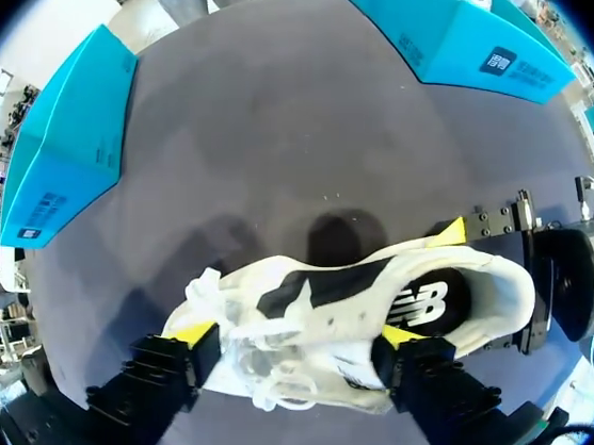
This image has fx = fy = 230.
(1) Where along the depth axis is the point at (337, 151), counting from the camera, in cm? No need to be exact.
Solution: 21 cm
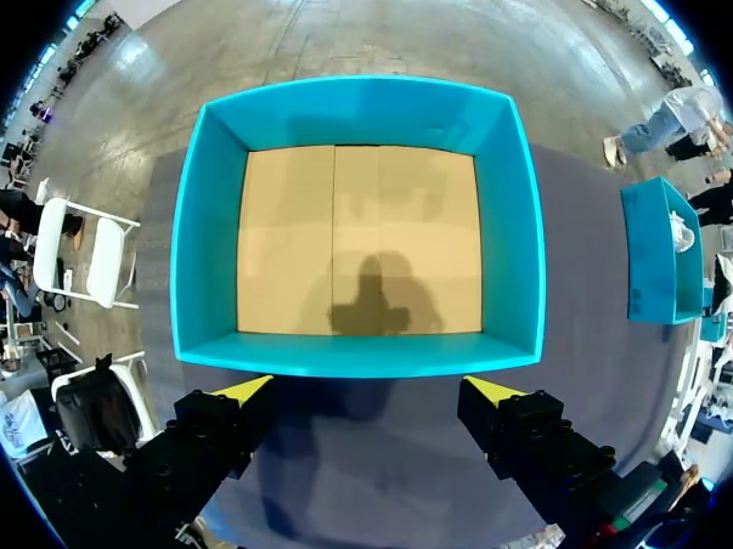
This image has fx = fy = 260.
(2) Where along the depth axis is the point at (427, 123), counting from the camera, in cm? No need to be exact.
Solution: 29 cm
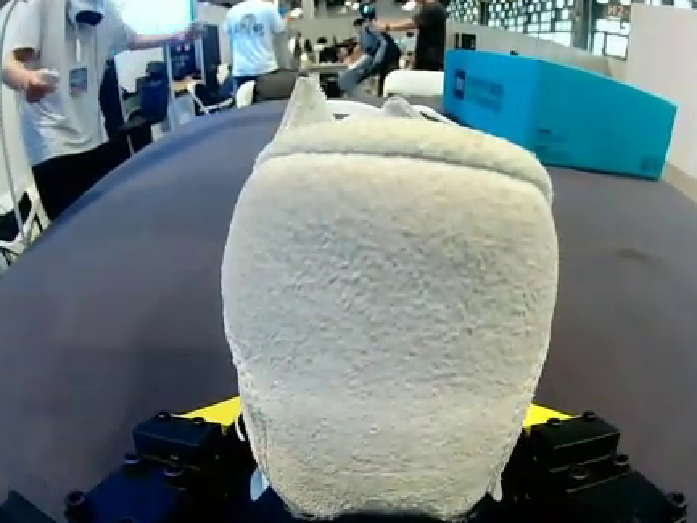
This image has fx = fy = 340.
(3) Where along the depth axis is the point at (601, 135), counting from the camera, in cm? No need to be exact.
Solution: 34 cm
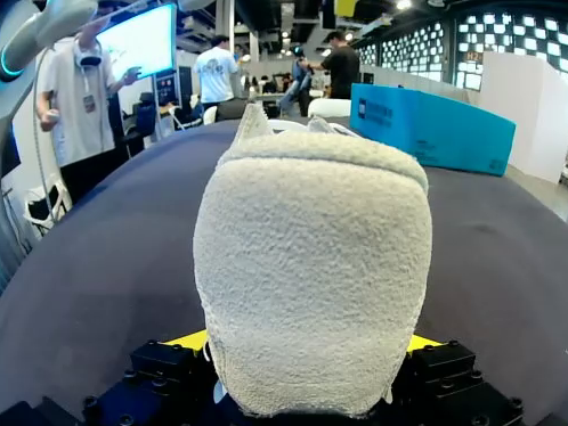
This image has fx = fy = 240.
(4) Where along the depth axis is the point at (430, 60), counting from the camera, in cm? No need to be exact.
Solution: 487 cm
